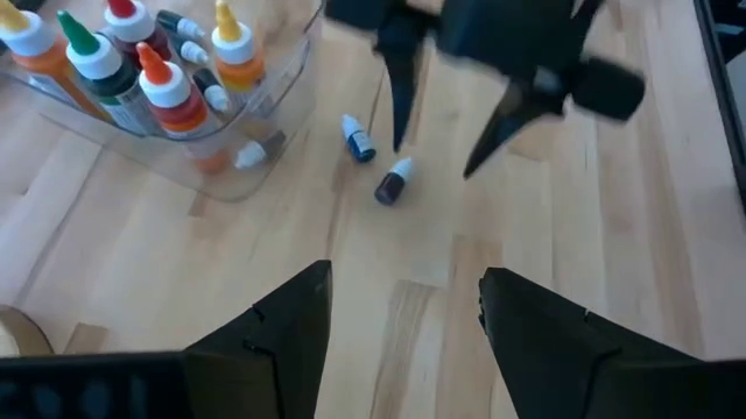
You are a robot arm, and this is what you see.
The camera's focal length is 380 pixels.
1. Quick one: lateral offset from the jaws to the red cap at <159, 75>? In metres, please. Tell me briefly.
0.154 metres to the left or so.
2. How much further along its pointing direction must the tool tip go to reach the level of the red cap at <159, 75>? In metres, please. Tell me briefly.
Looks like 0.166 metres.
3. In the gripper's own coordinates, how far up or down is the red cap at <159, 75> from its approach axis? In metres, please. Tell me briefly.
Just 0.057 metres up.
